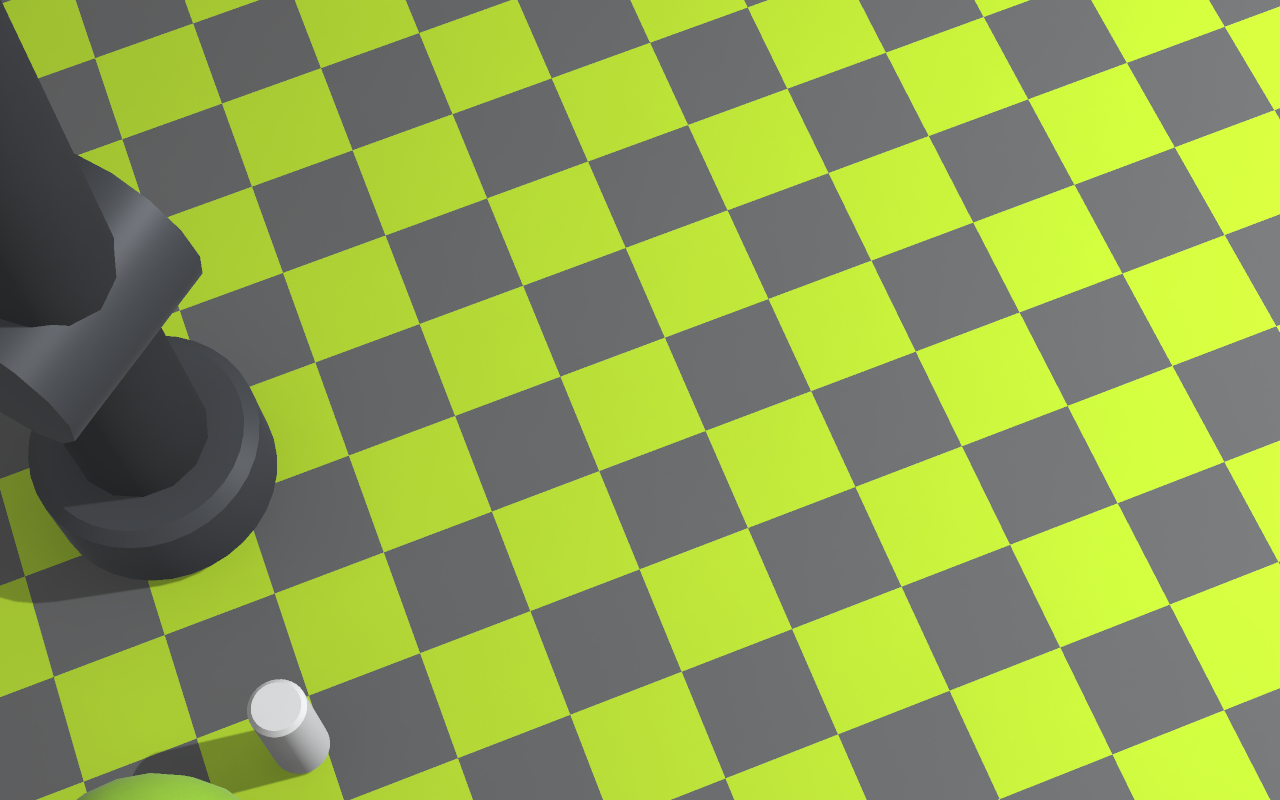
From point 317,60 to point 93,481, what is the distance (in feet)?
0.621

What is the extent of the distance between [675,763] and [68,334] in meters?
0.225

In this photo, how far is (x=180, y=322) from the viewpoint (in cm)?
83.5

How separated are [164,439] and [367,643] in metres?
0.092

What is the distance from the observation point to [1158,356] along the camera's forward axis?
802mm

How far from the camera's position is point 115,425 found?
28.56 inches

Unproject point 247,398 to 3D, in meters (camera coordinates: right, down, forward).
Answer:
(-0.124, 0.000, 0.783)

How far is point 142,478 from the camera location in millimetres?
758

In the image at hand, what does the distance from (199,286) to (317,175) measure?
2.23 inches

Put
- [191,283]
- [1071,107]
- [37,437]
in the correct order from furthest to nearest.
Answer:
1. [1071,107]
2. [37,437]
3. [191,283]

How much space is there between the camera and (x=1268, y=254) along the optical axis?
32.07 inches

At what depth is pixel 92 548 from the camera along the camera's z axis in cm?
77.5

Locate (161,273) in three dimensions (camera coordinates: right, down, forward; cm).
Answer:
(-13.2, -3.5, 68.7)

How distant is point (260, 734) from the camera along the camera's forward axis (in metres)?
0.730

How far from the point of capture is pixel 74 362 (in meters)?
0.671

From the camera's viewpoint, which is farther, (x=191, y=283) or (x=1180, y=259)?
(x=1180, y=259)

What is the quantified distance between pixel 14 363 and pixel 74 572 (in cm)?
15.2

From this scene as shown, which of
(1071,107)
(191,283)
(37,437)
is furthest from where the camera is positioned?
(1071,107)

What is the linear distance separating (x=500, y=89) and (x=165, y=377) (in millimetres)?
192

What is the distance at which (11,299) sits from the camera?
650 millimetres

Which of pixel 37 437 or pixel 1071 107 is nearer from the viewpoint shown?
pixel 37 437

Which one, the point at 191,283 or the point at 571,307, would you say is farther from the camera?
the point at 571,307

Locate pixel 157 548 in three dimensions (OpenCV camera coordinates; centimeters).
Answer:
(-14.9, 4.6, 76.8)
